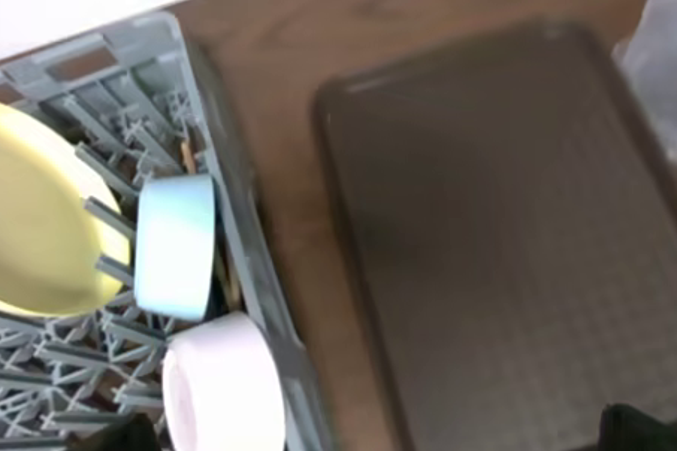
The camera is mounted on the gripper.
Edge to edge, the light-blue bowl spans 5.5 centimetres.
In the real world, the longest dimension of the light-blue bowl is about 10.2 centimetres.
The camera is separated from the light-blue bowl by 34.1 centimetres.
